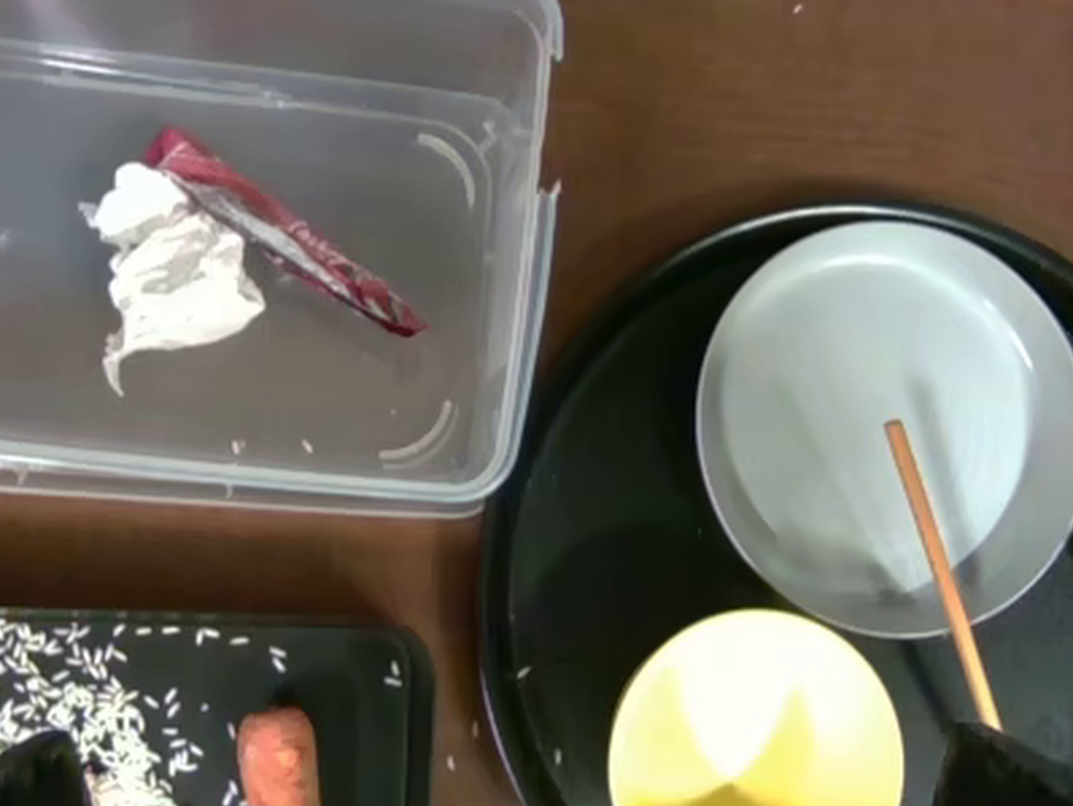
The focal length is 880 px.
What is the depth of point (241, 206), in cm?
35.0
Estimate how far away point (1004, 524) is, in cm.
40.5
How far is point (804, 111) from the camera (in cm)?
42.5
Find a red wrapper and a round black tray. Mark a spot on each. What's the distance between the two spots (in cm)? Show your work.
Red wrapper: at (227, 195), depth ~ 35.1 cm
Round black tray: at (610, 562), depth ~ 38.9 cm
Difference in the image plane ~ 21.9 cm
Depth difference = 38.9 - 35.1 = 3.8 cm
Total distance = sqrt(difference in the image plane**2 + depth difference**2) = sqrt(21.9**2 + 3.8**2) = 22.2 cm
